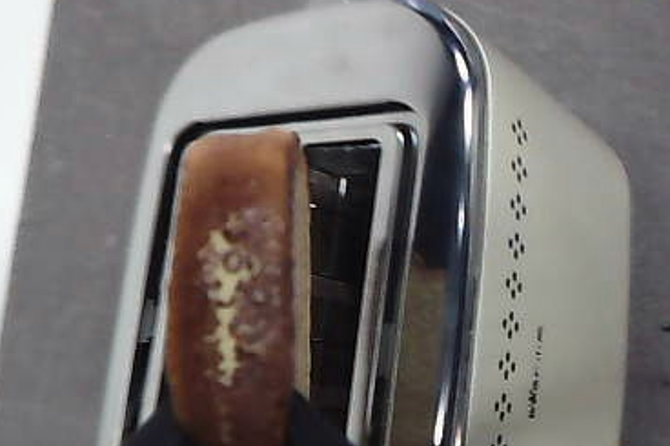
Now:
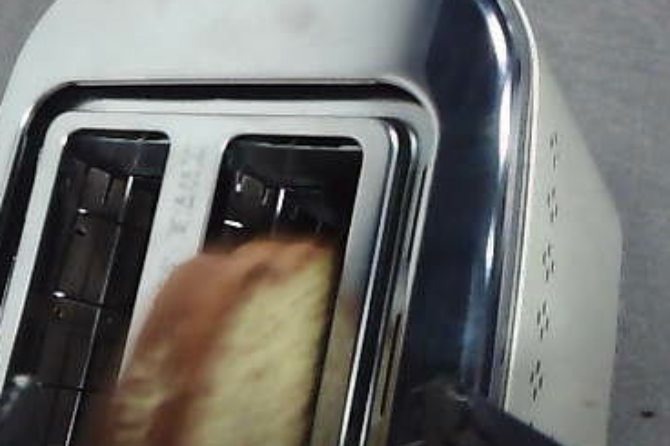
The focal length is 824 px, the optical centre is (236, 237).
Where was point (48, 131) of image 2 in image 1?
[181, 157]
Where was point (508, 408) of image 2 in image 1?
[483, 299]
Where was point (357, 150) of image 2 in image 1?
[378, 146]
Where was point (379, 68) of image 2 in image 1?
[389, 92]
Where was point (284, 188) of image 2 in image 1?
[346, 177]
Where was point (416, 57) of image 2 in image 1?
[411, 83]
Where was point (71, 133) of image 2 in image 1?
[199, 155]
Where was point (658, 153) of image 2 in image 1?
[664, 124]
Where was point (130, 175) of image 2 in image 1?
hidden
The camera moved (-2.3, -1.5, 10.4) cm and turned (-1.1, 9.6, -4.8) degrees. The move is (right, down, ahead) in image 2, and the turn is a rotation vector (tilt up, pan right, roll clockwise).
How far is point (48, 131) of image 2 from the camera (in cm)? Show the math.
In image 1: (181, 157)
Lens distortion: small
Corrected for the turn = (181, 157) rotated by (1.1, -9.6, 4.8) degrees = (47, 128)
Parallax in y = 128 - 131 = -3 px, too small to triangulate
Depth by eye ~ 23.6 cm
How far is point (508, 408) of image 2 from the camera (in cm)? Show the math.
In image 1: (483, 299)
Lens distortion: small
Corrected for the turn = (483, 299) rotated by (1.1, -9.6, 4.8) degrees = (333, 295)
Parallax in x = 333 - 508 = -175 px
Pixels from centre = 333 - 236 = 97 px
Depth = (focal length * move right - pixels from centre * move ahead) / parallax = (824 * (-2.3) - 97 * 10.4) / (-175) = (-1895.2 - 1008.8) / (-175) = -2904 / (-175) = 16.6 cm
